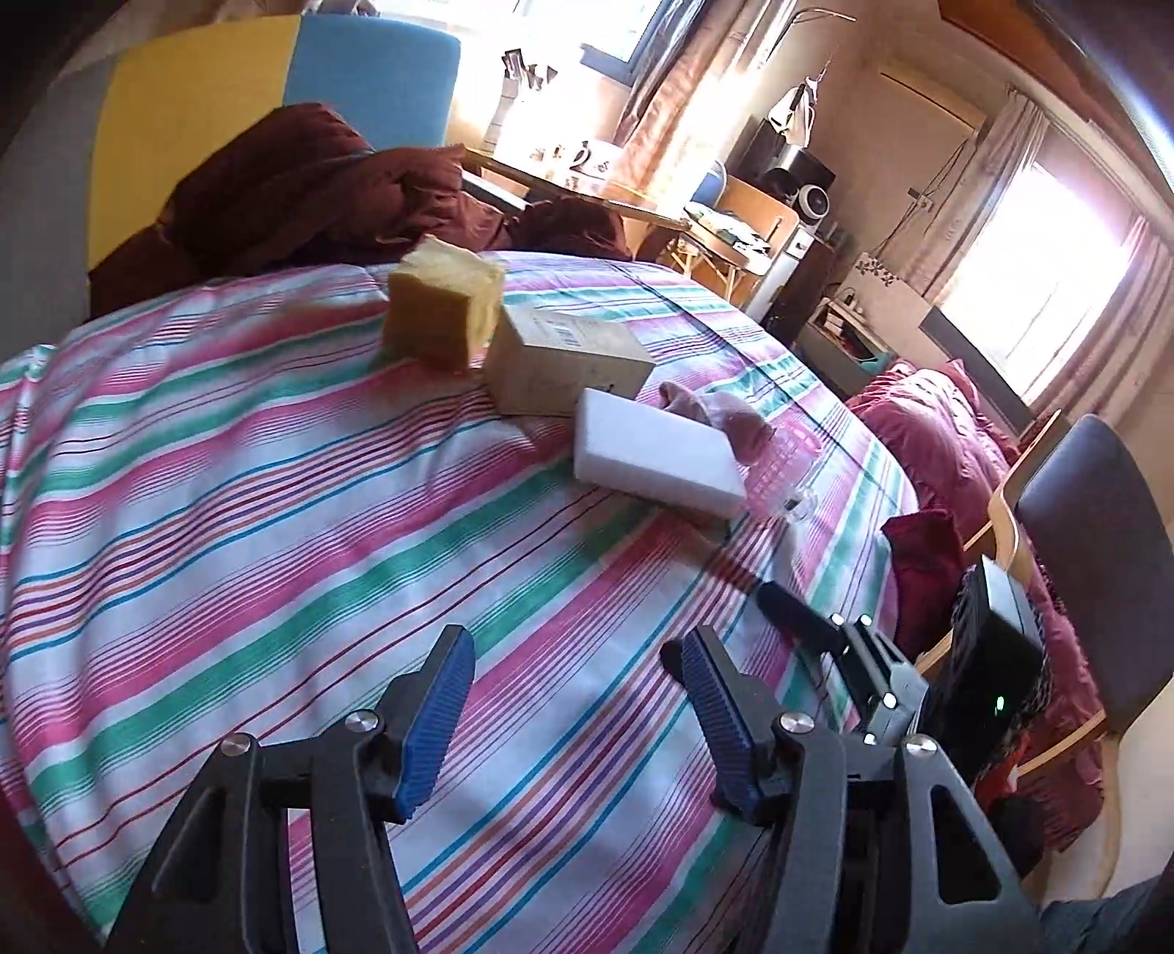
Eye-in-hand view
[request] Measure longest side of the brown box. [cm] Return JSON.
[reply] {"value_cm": 11.0}
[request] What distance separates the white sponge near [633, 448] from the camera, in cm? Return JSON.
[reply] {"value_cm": 23.0}
